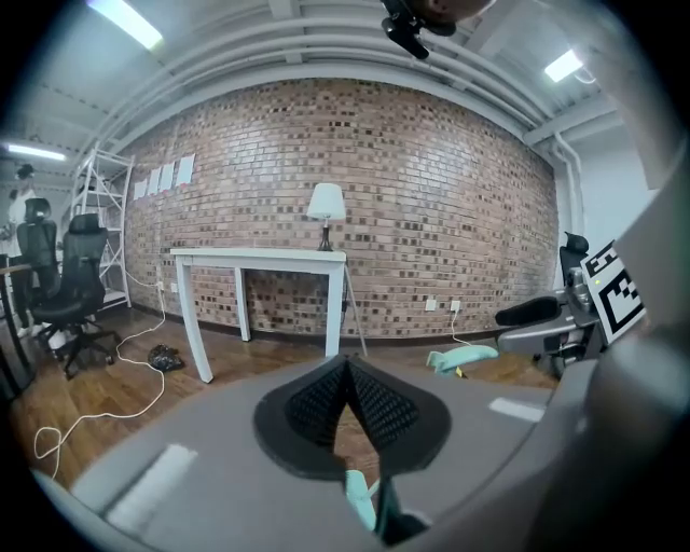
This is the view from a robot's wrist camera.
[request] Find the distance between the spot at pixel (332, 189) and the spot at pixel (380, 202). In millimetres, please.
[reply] 453 millimetres
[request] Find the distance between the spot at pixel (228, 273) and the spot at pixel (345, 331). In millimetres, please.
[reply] 1062 millimetres
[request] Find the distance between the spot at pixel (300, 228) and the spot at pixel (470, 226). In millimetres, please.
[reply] 1404 millimetres
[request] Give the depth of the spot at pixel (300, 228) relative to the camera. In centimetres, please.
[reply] 112.2 centimetres
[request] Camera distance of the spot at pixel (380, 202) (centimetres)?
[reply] 110.7 centimetres
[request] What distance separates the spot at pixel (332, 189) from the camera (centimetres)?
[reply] 80.2 centimetres
